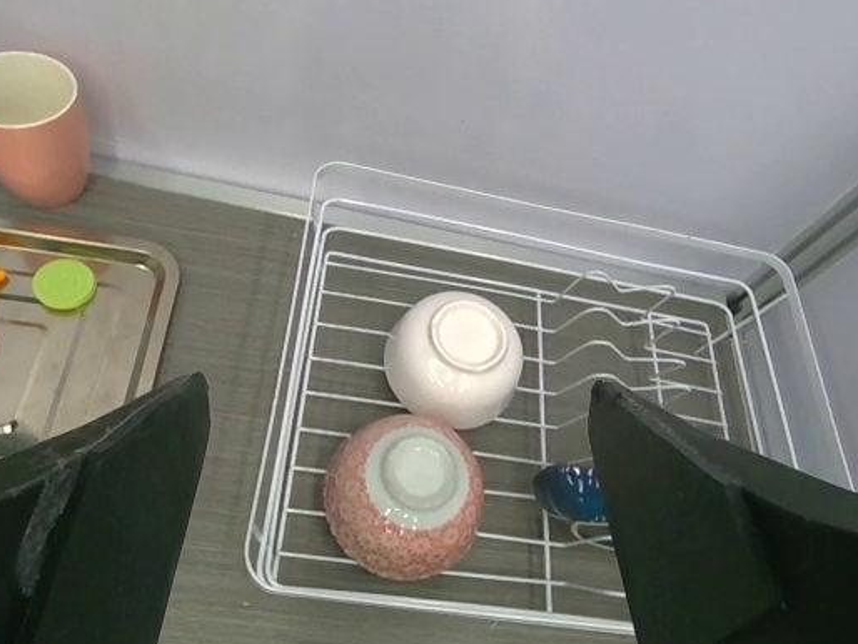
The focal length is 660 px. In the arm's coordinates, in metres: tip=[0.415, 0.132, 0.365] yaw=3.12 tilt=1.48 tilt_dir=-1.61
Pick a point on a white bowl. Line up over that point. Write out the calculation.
White bowl: pixel (451, 354)
Where the gripper would land: (298, 635)
Error right in the picture ≈ 0.088 m
Error up in the picture ≈ 0.177 m
Picture right, in the arm's axes = (cos(yaw), sin(yaw)) = (cos(3.12), sin(3.12)) = (-1.000, 0.022)
Picture up, in the arm's axes = (-sin(yaw), cos(yaw)) = (-0.022, -1.000)
Move = error right * picture right + error up * picture up = 0.088 * (-1.000, 0.022) + 0.177 * (-0.022, -1.000) = (-0.092, -0.175) m
New position = tip + move = (0.415, 0.132) + (-0.092, -0.175) = (0.323, -0.043) m
Length of the move = sqrt((-0.092)^2 + (-0.175)^2) = 0.198 m
Lined up before the move (within 0.02 m)? 0.198 >= 0.02, so no
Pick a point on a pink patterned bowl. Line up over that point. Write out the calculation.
Pink patterned bowl: pixel (403, 483)
Where the gripper would land: (298, 635)
Error right in the picture ≈ 0.054 m
Error up in the picture ≈ 0.080 m
Picture right, in the arm's axes = (cos(yaw), sin(yaw)) = (cos(3.12), sin(3.12)) = (-1.000, 0.022)
Picture up, in the arm's axes = (-sin(yaw), cos(yaw)) = (-0.022, -1.000)
Move = error right * picture right + error up * picture up = 0.054 * (-1.000, 0.022) + 0.080 * (-0.022, -1.000) = (-0.056, -0.079) m
New position = tip + move = (0.415, 0.132) + (-0.056, -0.079) = (0.359, 0.053) m
Length of the move = sqrt((-0.056)^2 + (-0.079)^2) = 0.097 m
Lined up before the move (within 0.02 m)? 0.097 >= 0.02, so no
